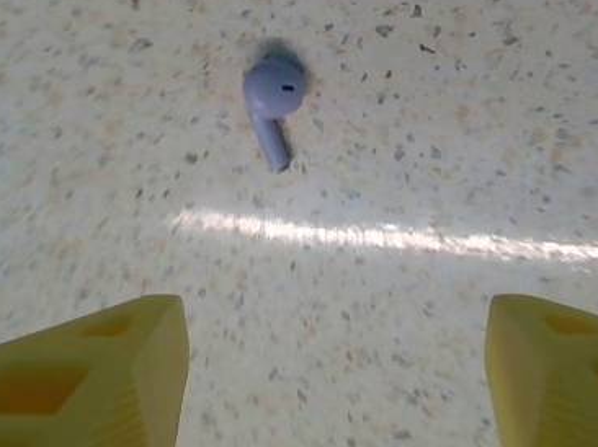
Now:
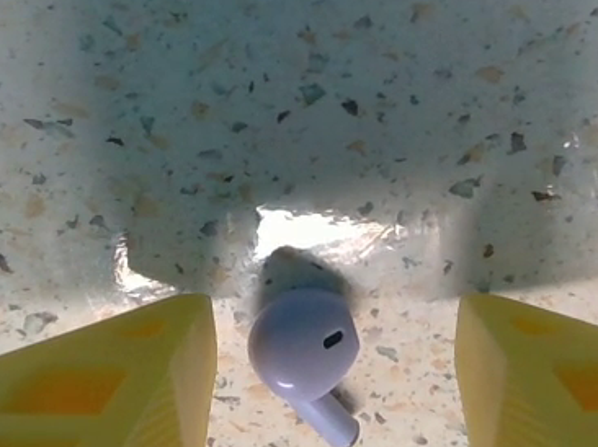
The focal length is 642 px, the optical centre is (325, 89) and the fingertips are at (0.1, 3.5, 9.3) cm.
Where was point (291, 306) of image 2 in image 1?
[272, 65]
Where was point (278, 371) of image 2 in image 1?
[256, 94]
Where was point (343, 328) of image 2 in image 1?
[296, 86]
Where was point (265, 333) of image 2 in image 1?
[253, 72]
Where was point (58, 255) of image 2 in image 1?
[164, 7]
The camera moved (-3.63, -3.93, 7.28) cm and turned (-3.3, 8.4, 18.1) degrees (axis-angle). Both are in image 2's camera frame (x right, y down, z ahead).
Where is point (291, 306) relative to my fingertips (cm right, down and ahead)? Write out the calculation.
Same point in image 1: (272, 65)
Lens distortion: small
With the camera's turn undone = (272, 65) rotated by (3.3, -8.4, -18.1) degrees = (166, 61)
Disparity in y = 61 - 306 = -245 px
Pixels from centre = 61 - 89 = -28 px
Depth = (focal length * move down - pixels from centre * move ahead) / disparity = (642 * (-3.93) - (-28) * 7.28) / (-245) = (-2523.06 - (-203.84)) / (-245) = -2319.22 / (-245) = 9.5 cm
Right of the camera = (x - centre x) * depth / focal length = (291 - 325) * 9.5 / 642 = -0.5 cm
Down from the camera = (y - centre y) * depth / focal length = (306 - 89) * 9.5 / 642 = 3.2 cm
Offset = (right, down, depth) - fingertips = (-0.5, 3.2, 9.5) - (0.1, 3.5, 9.3) = (-0.6, -0.3, 0.2) cm
If I closed now, would that point be between the fingertips? yes
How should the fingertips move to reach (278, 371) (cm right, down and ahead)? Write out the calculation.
Same point in image 1: (256, 94)
Lens distortion: small
With the camera's turn undone = (256, 94) rotated by (3.3, -8.4, -18.1) degrees = (159, 94)
Disparity in y = 94 - 371 = -277 px
Pixels from centre = 94 - 89 = 5 px
Depth = (focal length * move down - pixels from centre * move ahead) / disparity = (642 * (-3.93) - 5 * 7.28) / (-277) = (-2523.06 - 36.4) / (-277) = -2559.46 / (-277) = 9.2 cm
Right of the camera = (x - centre x) * depth / focal length = (278 - 325) * 9.2 / 642 = -0.7 cm
Down from the camera = (y - centre y) * depth / focal length = (371 - 89) * 9.2 / 642 = 4.0 cm
Offset = (right, down, depth) - fingertips = (-0.7, 4.0, 9.2) - (0.1, 3.5, 9.3) = (-0.8, 0.5, -0.1) cm
If I closed now, would that point be between the fingertips? yes
